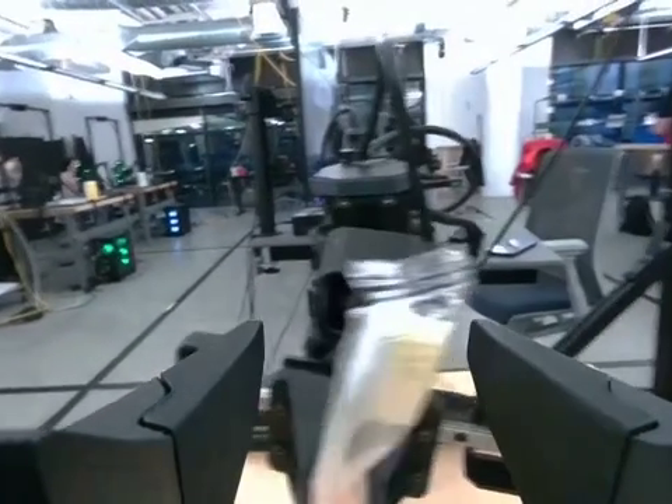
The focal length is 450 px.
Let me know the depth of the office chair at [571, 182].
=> Approx. 1919 mm.
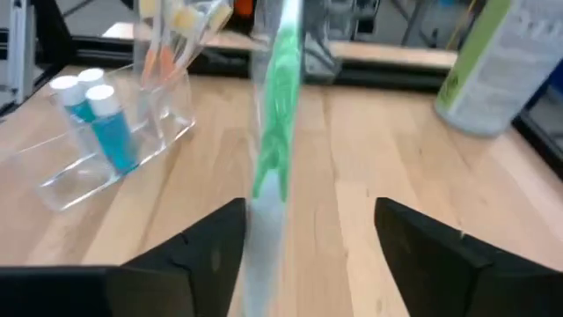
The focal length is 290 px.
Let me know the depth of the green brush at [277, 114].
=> Approx. 94 mm.
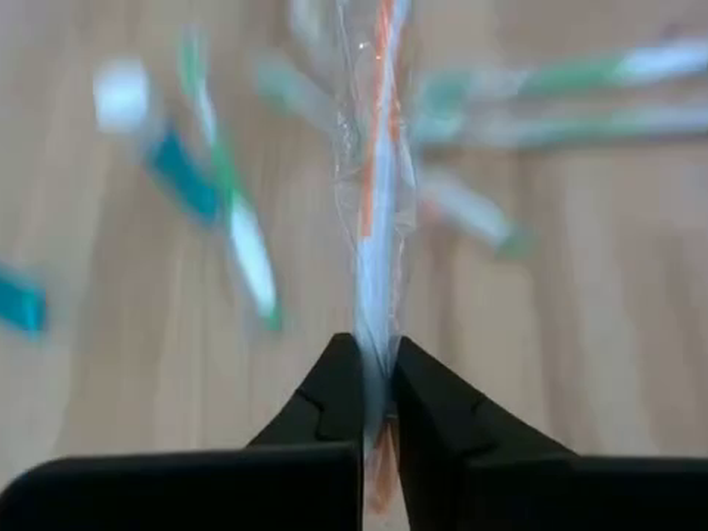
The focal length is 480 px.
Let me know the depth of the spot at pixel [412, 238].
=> Approx. 257 mm.
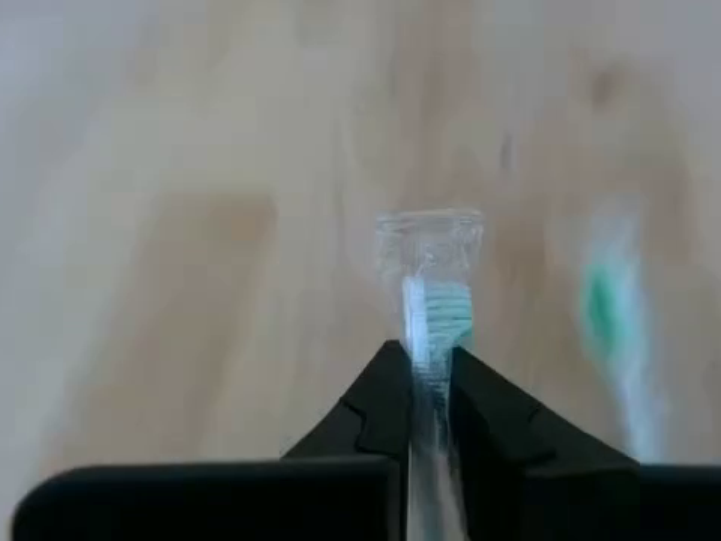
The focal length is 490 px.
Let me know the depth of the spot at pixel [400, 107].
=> Approx. 185 mm.
